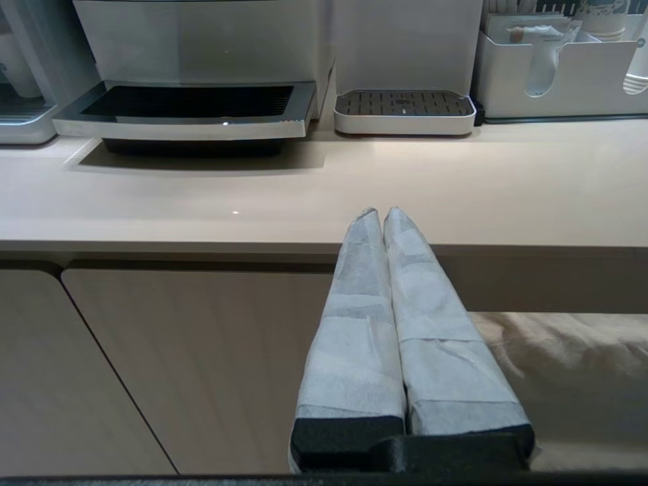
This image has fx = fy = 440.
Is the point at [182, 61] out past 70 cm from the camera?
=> Nope.
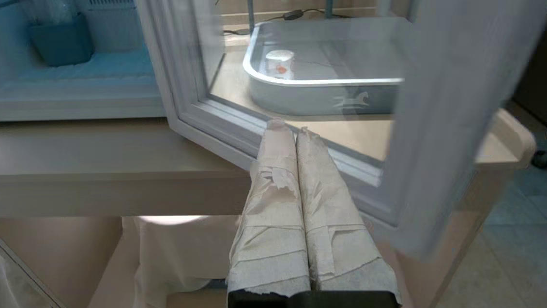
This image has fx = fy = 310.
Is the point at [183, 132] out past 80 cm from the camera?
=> Nope.
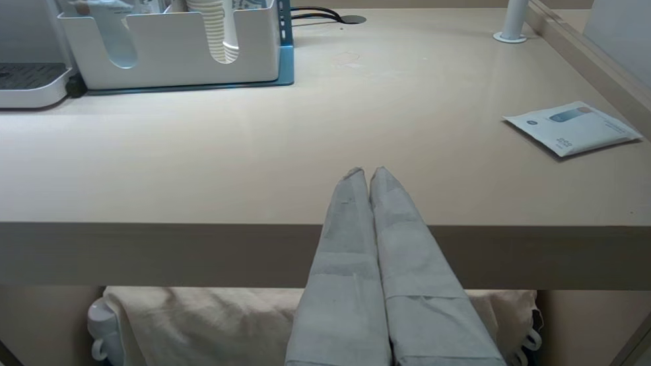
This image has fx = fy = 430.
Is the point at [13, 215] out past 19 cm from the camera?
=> Yep.
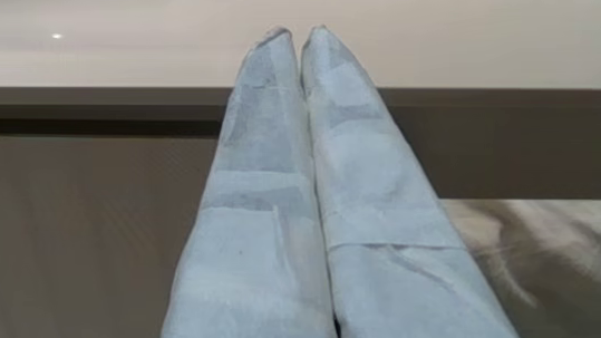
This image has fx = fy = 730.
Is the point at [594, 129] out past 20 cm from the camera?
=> Yep.
